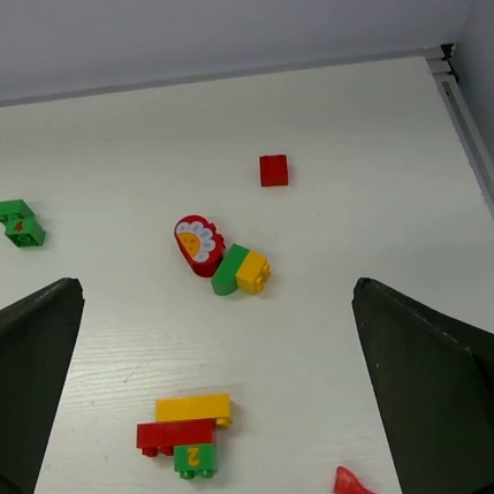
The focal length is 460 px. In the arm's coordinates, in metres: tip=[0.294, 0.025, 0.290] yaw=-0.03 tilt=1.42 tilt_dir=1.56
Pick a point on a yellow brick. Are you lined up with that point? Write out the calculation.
Yellow brick: at (214, 405)
Spot straight below the gripper: (259, 427)
Error right in the image ~ -0.035 m
Error up in the image ~ 0.013 m
Image right, in the arm's axes = (cos(yaw), sin(yaw)) = (cos(-0.03), sin(-0.03)) = (1.000, -0.030)
Image up, in the arm's axes = (-sin(yaw), cos(yaw)) = (0.030, 1.000)
Move = error right * image right + error up * image up = -0.035 * (1.000, -0.030) + 0.013 * (0.030, 1.000) = (-0.035, 0.014) m
Target = tip + move = (0.294, 0.025) + (-0.035, 0.014) = (0.259, 0.039) m
Length of the move = sqrt((-0.035)**2 + 0.014**2) = 0.038 m
Lined up (within 0.02 m)? 0.038 >= 0.02, so no
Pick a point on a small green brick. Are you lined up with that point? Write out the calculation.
Small green brick: at (225, 278)
Spot straight below the gripper: (259, 427)
Error right in the image ~ -0.026 m
Error up in the image ~ 0.131 m
Image right, in the arm's axes = (cos(yaw), sin(yaw)) = (cos(-0.03), sin(-0.03)) = (1.000, -0.030)
Image up, in the arm's axes = (-sin(yaw), cos(yaw)) = (0.030, 1.000)
Move = error right * image right + error up * image up = -0.026 * (1.000, -0.030) + 0.131 * (0.030, 1.000) = (-0.022, 0.132) m
Target = tip + move = (0.294, 0.025) + (-0.022, 0.132) = (0.272, 0.157) m
Length of the move = sqrt((-0.022)**2 + 0.132**2) = 0.134 m
Lined up (within 0.02 m)? 0.134 >= 0.02, so no
